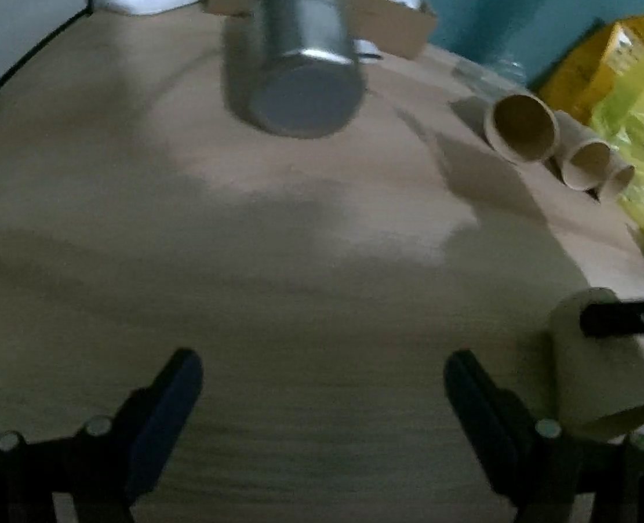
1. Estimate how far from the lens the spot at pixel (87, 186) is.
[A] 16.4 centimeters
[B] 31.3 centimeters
A
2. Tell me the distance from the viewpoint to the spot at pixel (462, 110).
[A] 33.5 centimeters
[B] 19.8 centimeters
A
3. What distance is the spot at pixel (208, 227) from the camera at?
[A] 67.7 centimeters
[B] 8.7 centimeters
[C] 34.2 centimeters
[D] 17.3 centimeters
D
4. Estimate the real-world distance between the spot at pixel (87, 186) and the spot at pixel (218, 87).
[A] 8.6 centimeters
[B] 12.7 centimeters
B
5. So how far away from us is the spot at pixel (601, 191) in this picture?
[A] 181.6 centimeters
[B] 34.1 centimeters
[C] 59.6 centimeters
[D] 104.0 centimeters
B
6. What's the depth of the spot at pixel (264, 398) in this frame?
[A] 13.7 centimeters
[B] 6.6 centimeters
A
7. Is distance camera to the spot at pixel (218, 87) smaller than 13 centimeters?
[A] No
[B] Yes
A
